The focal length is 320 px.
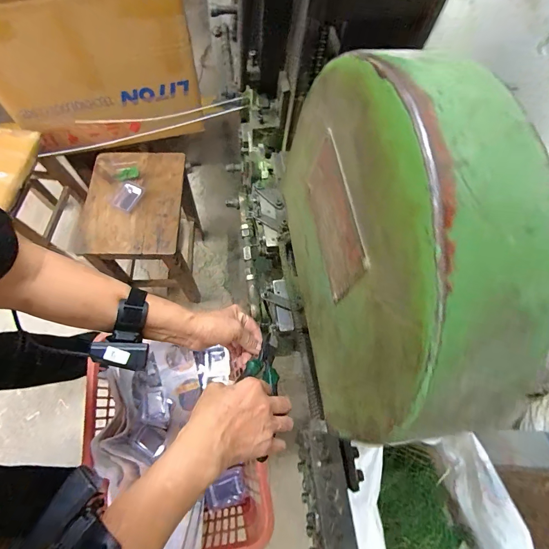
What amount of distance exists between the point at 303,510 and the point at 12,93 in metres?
1.544

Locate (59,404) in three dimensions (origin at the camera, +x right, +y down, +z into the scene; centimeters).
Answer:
(-73.8, 43.8, 108.1)

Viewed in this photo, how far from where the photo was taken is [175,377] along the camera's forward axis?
85.1 centimetres

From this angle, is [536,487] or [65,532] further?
[536,487]

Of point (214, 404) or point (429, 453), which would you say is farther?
point (429, 453)

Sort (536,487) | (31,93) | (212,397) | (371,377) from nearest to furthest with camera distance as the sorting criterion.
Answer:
(371,377) < (212,397) < (536,487) < (31,93)

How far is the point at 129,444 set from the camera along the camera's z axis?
0.798m

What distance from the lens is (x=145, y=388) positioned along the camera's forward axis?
83.4cm

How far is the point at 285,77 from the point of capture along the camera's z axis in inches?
21.84

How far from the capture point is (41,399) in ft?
3.523

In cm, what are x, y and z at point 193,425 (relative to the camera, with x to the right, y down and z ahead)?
(-8.1, 14.7, 32.4)

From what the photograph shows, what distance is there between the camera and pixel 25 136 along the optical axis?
0.895 meters

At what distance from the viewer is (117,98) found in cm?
98.6

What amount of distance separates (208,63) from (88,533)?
2.021 meters

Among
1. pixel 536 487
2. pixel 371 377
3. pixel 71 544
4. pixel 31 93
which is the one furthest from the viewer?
pixel 31 93

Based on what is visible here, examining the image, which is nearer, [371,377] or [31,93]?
[371,377]

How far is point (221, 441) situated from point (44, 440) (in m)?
1.121

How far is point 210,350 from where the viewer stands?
0.925 metres

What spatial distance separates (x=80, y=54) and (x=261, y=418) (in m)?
1.123

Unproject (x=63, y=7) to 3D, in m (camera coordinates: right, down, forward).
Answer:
(-0.576, -0.729, 0.797)

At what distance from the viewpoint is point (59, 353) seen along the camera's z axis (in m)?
0.933

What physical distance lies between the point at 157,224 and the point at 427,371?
76.1 cm

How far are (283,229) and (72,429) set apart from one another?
42.72 inches
